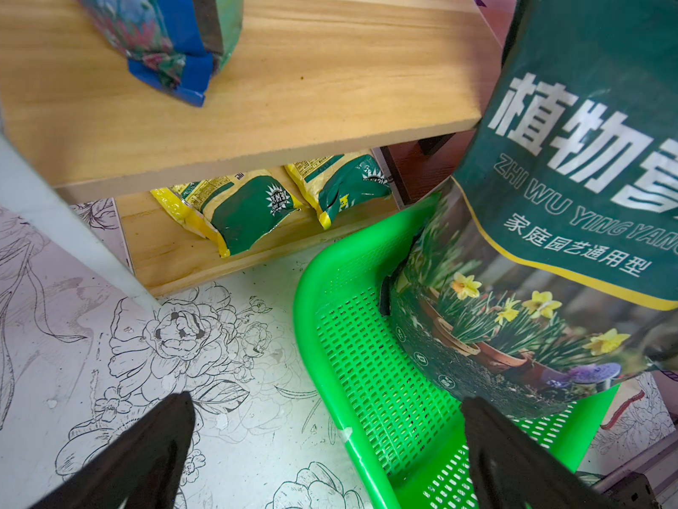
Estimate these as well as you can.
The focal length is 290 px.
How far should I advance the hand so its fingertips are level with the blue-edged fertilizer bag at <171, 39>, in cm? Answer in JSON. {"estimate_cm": 5.4}
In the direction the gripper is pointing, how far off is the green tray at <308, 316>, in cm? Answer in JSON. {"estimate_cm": 11.0}
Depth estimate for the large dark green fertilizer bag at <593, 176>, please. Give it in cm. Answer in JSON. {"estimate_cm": 14.0}
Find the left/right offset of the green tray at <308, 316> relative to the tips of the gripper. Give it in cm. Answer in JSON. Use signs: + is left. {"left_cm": 1.5}
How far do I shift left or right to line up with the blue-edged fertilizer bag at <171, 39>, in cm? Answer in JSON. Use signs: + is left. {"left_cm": 5.3}
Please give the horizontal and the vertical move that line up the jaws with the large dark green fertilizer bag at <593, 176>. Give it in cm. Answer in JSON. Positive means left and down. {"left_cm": -13.1, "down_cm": -5.5}
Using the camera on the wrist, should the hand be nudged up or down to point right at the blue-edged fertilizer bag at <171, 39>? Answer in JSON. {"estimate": "up"}
